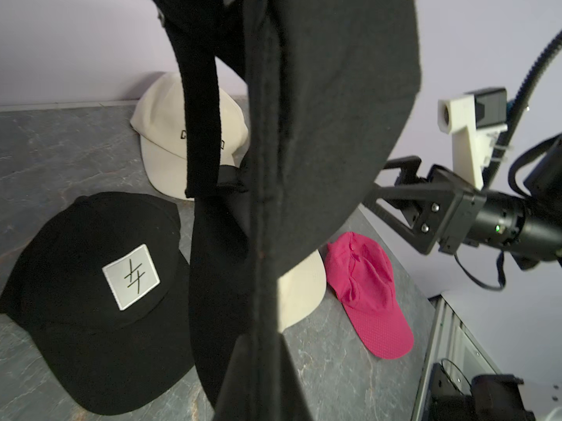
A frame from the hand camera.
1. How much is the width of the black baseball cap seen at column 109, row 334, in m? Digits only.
0.212
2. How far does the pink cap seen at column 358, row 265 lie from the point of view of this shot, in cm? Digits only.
54.2
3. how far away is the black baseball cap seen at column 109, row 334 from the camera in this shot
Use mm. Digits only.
271
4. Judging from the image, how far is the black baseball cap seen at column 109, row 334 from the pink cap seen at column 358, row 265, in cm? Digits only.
45.5
